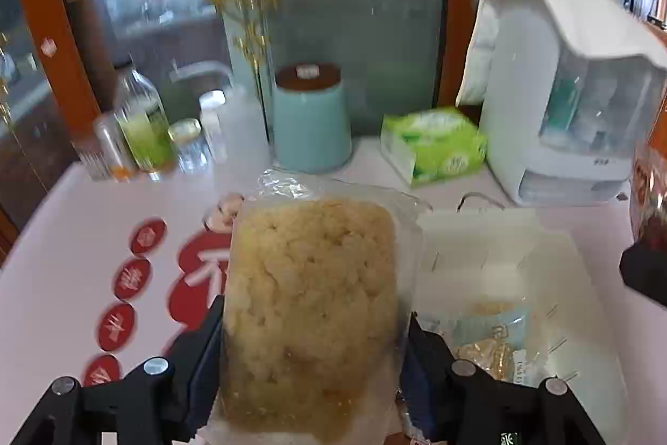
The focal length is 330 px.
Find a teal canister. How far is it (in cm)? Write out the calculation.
Pixel: (311, 121)
Endpoints: (273, 120), (347, 116)
Apparent size = √((347 − 273)² + (120 − 116)²) = 74 px
Physical size ≈ 9.5 cm
Distance from the camera = focal length × physical size ÷ apparent size = 330 × 9.5 ÷ 74 = 42.4 cm
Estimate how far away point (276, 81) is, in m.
0.39
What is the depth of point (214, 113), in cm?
41.4
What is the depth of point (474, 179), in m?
0.42
